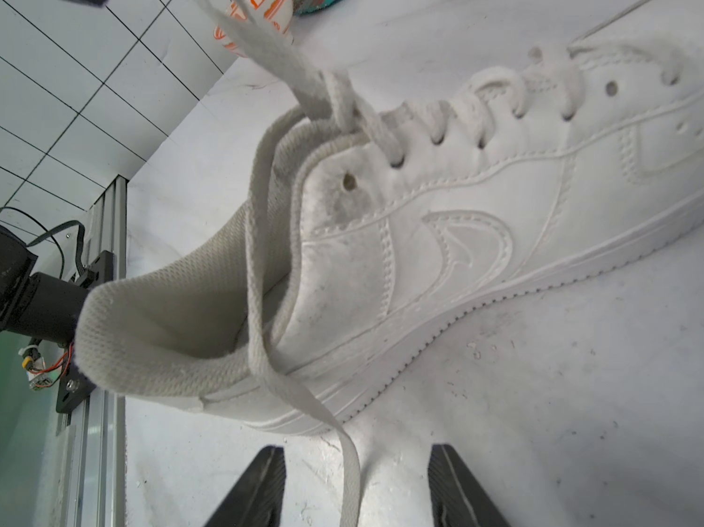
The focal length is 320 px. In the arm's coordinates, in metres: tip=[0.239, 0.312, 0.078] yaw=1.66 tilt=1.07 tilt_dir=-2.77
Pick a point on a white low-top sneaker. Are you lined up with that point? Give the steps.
White low-top sneaker: pixel (413, 214)
Where the gripper would land if lowered straight down: (420, 469)
Gap right in the image ≈ 0.031 m (measured in the arm's xy plane; from this camera angle, the point appears left of the landing spot)
Gap up in the image ≈ 0.057 m
Image right, in the arm's axes = (cos(yaw), sin(yaw)) = (cos(1.66), sin(1.66)) = (-0.089, 0.996)
Image up, in the arm's axes = (-sin(yaw), cos(yaw)) = (-0.996, -0.089)
Move = gap right · image right + gap up · image up = 0.031 · (-0.089, 0.996) + 0.057 · (-0.996, -0.089) = (-0.060, 0.026) m
New position = tip + move = (0.239, 0.312) + (-0.060, 0.026) = (0.179, 0.338) m
Length of the move = √((-0.060)² + 0.026²) = 0.065 m
Lined up (within 0.02 m)? 0.065 ≥ 0.02, so no
